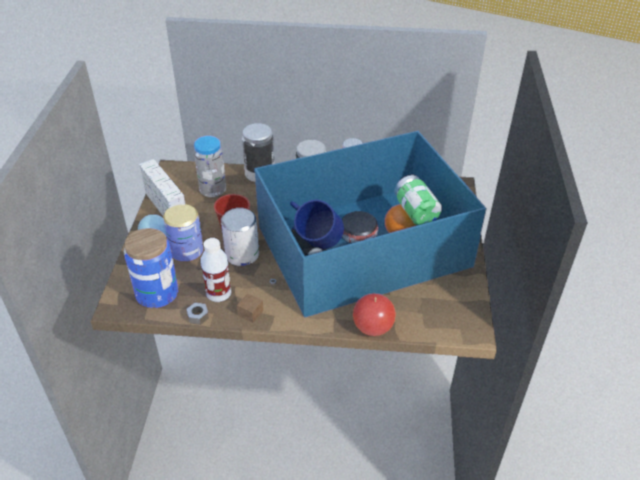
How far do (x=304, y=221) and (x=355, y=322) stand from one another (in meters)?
0.256

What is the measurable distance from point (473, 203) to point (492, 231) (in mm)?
380

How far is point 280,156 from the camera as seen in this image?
2.074 meters

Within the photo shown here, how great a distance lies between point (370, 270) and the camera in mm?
1388

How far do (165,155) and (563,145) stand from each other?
2473 mm

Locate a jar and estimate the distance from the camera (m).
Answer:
(257, 148), 1.653 m

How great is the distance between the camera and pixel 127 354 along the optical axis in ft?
6.795

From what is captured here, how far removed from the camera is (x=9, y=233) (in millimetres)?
1333

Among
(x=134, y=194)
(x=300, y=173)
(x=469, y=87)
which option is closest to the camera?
(x=300, y=173)

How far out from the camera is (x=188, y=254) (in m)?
1.507

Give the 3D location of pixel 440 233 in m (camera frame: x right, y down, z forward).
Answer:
(0.245, -0.013, 1.396)

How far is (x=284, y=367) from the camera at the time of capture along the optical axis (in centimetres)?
246.5

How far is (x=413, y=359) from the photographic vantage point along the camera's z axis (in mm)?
2494

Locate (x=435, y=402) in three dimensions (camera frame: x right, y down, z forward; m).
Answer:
(0.397, 0.558, 2.361)

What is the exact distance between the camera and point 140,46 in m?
4.221

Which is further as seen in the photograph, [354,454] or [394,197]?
[354,454]

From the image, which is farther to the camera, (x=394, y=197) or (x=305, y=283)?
(x=394, y=197)

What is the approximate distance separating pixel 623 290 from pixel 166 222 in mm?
2023
